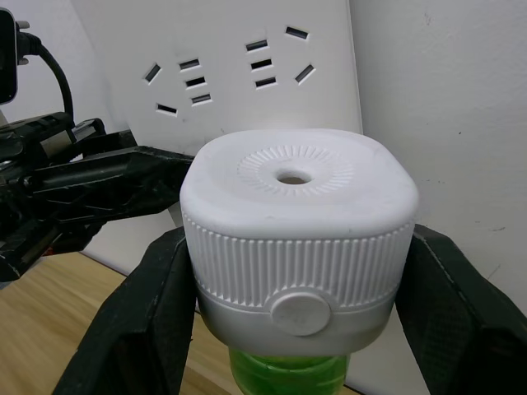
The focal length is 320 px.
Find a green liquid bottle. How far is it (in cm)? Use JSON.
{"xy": [284, 374], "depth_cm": 8.8}
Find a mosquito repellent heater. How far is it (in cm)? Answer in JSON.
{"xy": [296, 239], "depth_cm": 6.2}
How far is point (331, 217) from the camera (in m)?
0.063
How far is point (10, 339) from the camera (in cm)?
40.5
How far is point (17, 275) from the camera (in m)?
0.119
